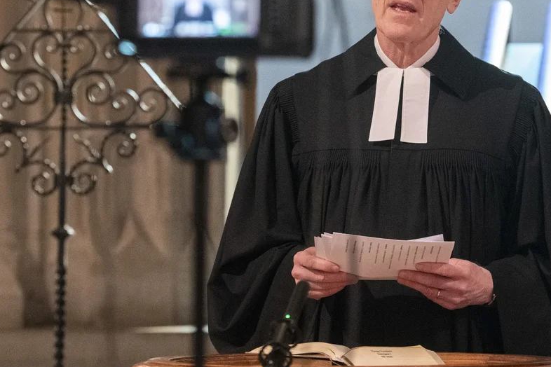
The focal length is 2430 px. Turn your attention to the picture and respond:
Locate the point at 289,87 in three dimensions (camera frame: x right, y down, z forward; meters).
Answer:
(0.04, -0.24, 6.10)

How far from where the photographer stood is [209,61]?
9.87ft

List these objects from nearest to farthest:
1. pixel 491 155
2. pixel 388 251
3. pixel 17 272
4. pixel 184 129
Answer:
pixel 184 129
pixel 388 251
pixel 491 155
pixel 17 272

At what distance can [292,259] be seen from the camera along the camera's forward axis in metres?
5.51

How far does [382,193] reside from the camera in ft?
18.8

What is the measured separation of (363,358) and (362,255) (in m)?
0.48

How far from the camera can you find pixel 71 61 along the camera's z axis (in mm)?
11909

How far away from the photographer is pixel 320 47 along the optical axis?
331 cm

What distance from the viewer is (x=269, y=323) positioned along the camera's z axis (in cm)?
559

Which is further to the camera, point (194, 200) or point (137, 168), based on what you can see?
point (137, 168)

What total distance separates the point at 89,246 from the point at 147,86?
2.81ft

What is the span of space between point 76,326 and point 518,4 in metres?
18.9

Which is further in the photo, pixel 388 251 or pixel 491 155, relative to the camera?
pixel 491 155

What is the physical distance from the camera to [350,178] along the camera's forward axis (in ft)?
18.9

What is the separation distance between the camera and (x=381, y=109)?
19.3 feet

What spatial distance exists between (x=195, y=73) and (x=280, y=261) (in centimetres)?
253

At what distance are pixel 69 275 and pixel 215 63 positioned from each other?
915cm

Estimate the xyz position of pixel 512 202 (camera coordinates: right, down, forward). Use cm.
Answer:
(57, 5, 580)

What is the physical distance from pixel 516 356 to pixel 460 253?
107 centimetres

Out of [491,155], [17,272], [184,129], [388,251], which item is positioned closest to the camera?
[184,129]

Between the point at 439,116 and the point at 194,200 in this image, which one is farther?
the point at 439,116

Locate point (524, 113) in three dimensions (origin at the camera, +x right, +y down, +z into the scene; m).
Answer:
(0.61, -0.17, 5.91)

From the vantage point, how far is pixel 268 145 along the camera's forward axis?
5914 millimetres
